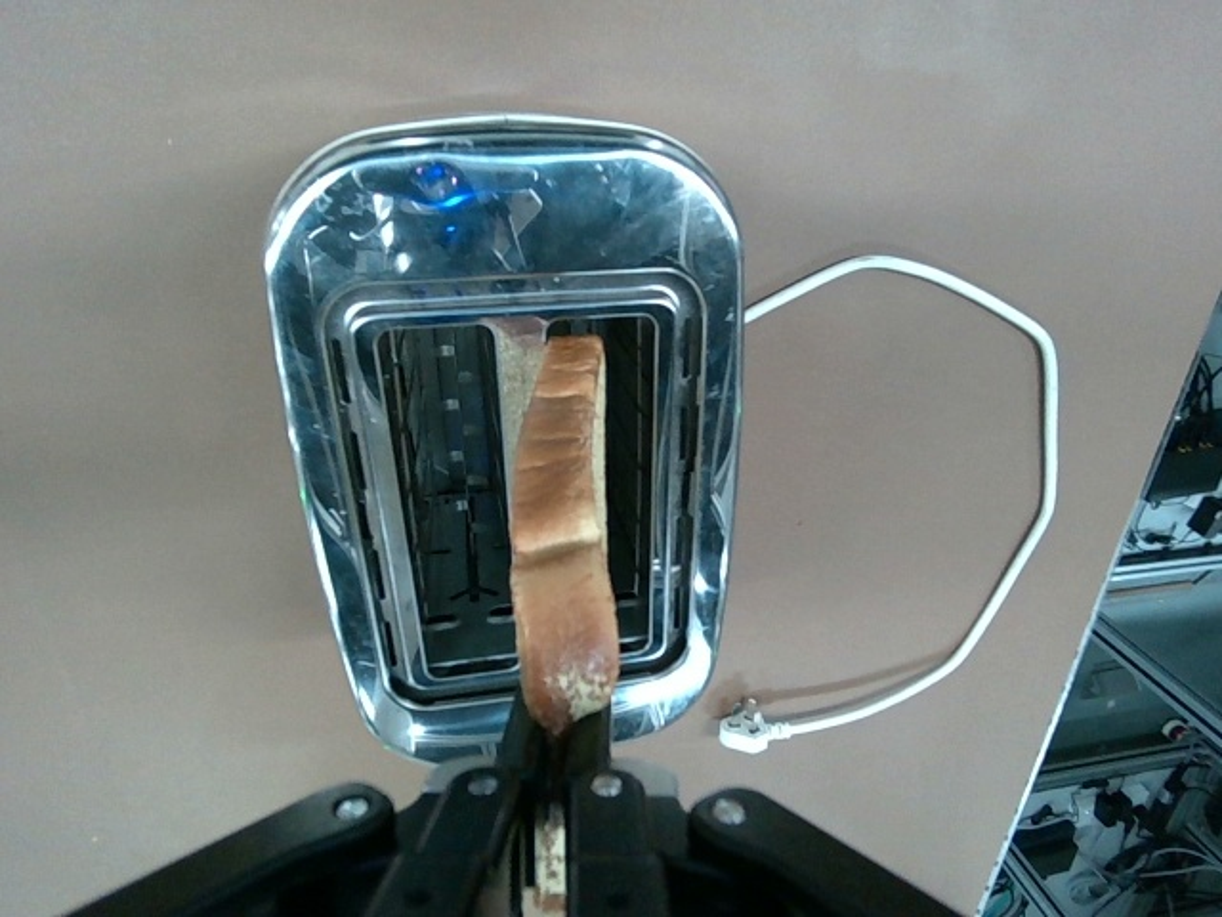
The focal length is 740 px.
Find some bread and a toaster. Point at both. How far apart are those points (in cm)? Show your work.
Bread: at (558, 505), depth ≈ 14.9 cm
Toaster: at (440, 247), depth ≈ 21.6 cm
Offset in the image plane ≈ 8.2 cm
Depth offset = 21.6 − 14.9 = 6.7 cm
Distance = √(offset in the image plane² + depth offset²) = √(8.2² + 6.7²) = 10.6 cm
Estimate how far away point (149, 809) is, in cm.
51.1
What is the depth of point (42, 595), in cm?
42.6
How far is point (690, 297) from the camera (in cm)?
24.0
